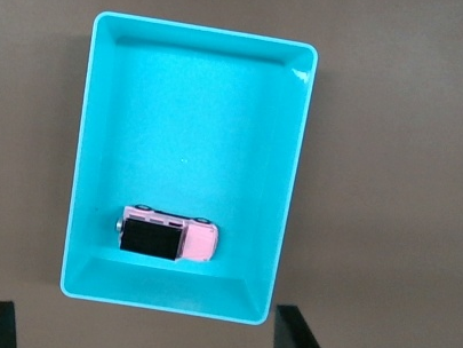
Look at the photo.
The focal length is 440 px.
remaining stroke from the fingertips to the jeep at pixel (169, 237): 37.3 cm.
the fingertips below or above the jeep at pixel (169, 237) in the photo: Below.
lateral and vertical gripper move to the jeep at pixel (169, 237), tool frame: 0.4 cm right; 8.8 cm down.
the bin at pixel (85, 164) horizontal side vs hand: Left.
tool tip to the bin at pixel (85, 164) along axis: 36.0 cm.
